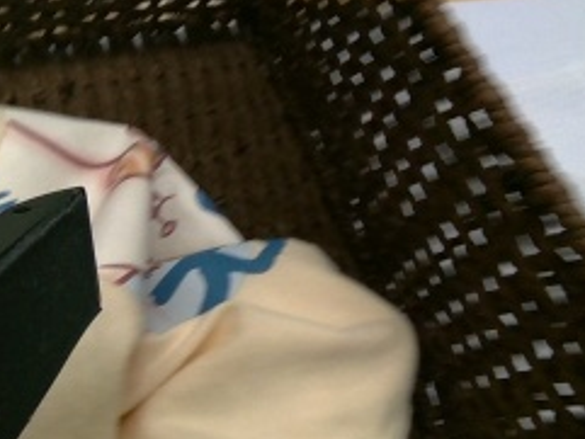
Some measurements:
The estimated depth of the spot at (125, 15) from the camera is 0.279 metres.
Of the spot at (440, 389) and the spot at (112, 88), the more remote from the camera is the spot at (112, 88).
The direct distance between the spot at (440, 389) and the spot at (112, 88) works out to 0.214 metres.
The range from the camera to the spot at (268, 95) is 0.289 metres.
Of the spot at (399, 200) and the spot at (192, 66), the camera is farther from the spot at (192, 66).
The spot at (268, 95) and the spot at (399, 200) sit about 0.107 metres from each other.
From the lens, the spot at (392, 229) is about 0.228 metres away.
